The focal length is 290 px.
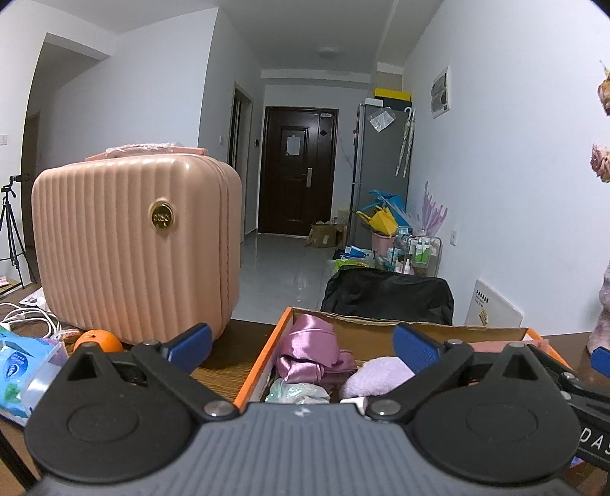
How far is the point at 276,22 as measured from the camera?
2.327m

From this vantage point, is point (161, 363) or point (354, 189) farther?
point (354, 189)

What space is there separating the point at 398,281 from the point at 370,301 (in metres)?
0.133

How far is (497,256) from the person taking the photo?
42.51 inches

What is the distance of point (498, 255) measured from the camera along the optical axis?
1.074 m

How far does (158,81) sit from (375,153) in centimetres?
230.6

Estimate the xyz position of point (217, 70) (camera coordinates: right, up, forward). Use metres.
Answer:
(-0.868, 1.859, 2.339)

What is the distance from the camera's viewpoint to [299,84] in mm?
4035

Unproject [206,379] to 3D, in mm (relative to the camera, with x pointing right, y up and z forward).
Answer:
(-110, -140, 287)

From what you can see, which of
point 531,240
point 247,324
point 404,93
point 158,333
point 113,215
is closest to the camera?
point 113,215

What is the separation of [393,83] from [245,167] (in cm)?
227.8

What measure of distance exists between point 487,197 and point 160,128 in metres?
2.687

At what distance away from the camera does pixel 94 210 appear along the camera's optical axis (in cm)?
25.6

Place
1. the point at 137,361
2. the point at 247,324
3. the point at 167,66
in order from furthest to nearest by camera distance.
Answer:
the point at 167,66
the point at 247,324
the point at 137,361

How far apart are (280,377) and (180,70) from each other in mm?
2897

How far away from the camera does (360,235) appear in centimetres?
286.8

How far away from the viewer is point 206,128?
7.999 ft

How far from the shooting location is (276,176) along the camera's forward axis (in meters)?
4.530

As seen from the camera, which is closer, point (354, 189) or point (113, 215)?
point (113, 215)

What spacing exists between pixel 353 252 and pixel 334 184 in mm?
2076

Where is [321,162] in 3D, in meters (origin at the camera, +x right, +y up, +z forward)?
(0.285, 1.491, 4.414)

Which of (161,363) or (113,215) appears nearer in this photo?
(161,363)

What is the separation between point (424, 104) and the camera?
2119 mm
